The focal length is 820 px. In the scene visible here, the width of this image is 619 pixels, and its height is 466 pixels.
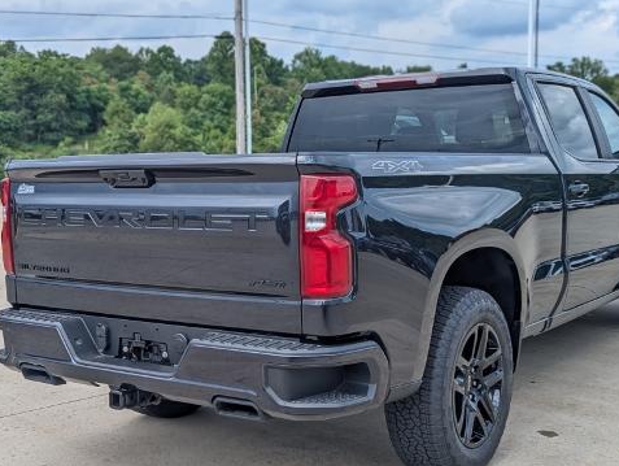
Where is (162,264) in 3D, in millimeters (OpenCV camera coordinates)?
(-593, 126, 3336)

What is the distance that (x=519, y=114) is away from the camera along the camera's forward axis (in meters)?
4.49

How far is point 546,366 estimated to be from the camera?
5497mm

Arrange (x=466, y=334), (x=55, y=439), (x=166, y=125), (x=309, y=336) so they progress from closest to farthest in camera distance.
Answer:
(x=309, y=336), (x=466, y=334), (x=55, y=439), (x=166, y=125)

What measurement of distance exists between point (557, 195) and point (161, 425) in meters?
2.51

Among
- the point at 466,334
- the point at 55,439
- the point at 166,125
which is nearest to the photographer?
the point at 466,334

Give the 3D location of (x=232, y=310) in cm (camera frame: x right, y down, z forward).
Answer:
(-29, 30, 314)

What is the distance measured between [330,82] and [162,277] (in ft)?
7.10

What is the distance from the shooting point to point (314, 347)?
2975 mm

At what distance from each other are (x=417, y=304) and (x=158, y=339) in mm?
1062

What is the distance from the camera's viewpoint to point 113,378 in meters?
3.45

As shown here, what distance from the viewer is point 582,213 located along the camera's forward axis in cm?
472

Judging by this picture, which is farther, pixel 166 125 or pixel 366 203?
pixel 166 125

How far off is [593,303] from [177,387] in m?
2.97

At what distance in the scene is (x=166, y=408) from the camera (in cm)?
460

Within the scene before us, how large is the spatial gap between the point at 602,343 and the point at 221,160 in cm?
401

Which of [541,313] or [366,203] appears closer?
[366,203]

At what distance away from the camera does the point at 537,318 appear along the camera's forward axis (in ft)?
14.5

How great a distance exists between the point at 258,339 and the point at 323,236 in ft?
1.53

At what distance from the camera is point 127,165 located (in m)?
3.41

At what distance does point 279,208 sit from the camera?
3.00 meters

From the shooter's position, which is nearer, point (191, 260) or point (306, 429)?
point (191, 260)

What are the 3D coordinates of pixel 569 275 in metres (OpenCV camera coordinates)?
(1.47, 0.24, 4.62)
